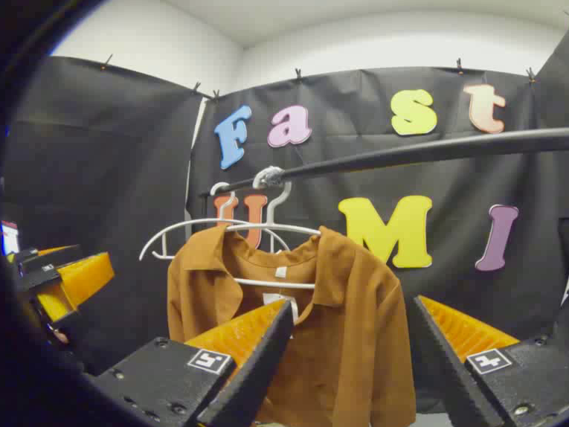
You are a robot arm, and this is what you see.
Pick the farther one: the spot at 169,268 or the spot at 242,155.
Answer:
The spot at 242,155.
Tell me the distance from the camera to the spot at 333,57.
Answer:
1218 mm.
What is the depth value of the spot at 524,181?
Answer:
596 mm.
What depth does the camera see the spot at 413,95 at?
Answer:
789 mm.
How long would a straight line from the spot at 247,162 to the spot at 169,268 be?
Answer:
689 mm.
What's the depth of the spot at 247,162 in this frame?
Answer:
986 mm.
